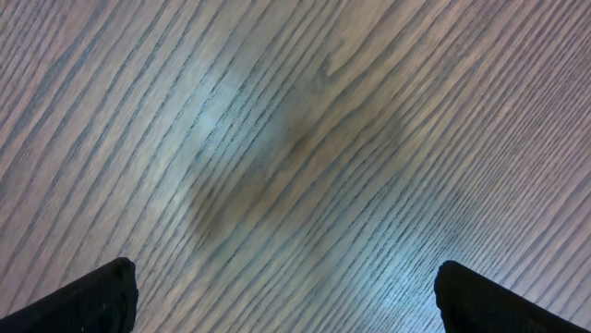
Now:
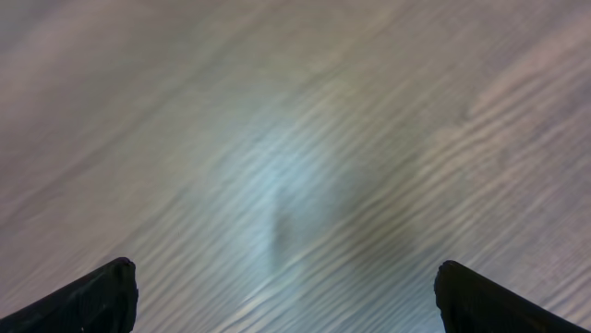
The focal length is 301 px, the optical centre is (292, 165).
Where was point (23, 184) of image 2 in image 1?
out of view
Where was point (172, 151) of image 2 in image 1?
out of view
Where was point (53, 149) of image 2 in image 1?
out of view
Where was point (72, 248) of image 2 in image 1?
out of view
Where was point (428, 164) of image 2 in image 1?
[294, 172]
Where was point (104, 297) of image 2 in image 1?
on the gripper
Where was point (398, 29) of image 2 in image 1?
out of view
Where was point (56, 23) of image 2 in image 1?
out of view
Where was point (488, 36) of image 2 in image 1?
out of view
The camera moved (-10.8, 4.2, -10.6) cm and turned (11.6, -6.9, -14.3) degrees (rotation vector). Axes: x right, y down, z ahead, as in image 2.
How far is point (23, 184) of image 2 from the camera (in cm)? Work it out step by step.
In image 1: out of view, so can't triangulate
Depth ≈ 30.2 cm
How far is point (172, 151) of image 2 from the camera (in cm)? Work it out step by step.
In image 1: out of view, so can't triangulate
Depth ≈ 29.2 cm
